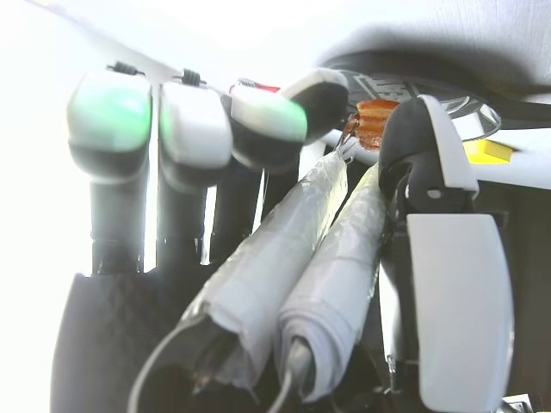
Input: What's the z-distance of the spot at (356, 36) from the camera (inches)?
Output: 5.9 inches
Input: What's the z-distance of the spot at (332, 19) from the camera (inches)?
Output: 5.6 inches
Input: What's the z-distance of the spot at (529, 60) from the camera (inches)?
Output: 5.3 inches
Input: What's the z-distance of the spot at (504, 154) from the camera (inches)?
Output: 11.7 inches
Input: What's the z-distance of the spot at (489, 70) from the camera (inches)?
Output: 5.9 inches
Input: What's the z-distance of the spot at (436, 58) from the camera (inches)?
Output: 6.0 inches
